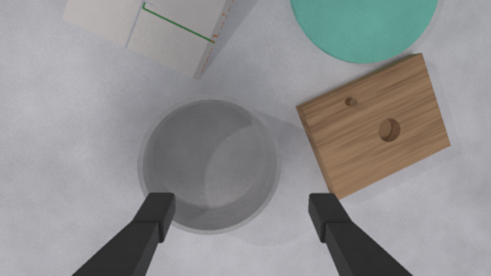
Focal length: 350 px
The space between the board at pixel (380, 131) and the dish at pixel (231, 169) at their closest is 2.2 cm.
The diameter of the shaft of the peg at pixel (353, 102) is 0.4 cm.
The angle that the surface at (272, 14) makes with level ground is 0°.
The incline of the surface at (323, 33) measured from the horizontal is 0°.
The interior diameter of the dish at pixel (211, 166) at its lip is 6.5 cm.
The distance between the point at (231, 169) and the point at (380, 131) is 9.2 cm.
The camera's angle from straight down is 12°.
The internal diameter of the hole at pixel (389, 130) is 1.4 cm.
